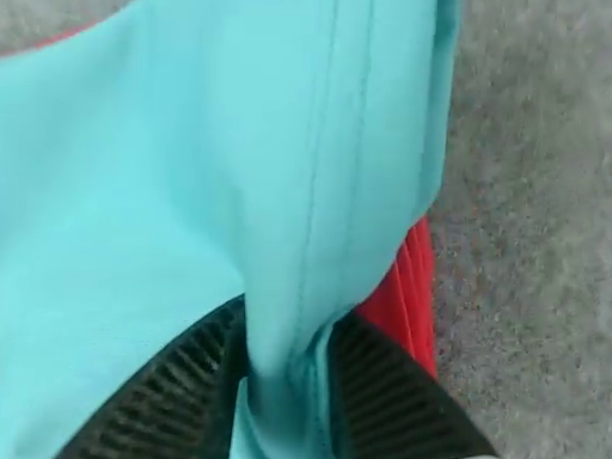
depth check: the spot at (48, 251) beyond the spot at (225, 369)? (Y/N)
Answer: Y
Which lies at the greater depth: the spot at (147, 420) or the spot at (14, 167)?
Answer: spot at (14, 167)
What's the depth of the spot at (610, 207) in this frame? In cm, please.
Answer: 20.1
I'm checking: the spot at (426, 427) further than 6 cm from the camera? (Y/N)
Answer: Y
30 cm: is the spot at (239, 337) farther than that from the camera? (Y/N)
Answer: N
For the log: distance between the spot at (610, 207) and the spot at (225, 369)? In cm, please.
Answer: 16.5
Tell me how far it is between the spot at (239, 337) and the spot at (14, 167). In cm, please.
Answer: 9.9
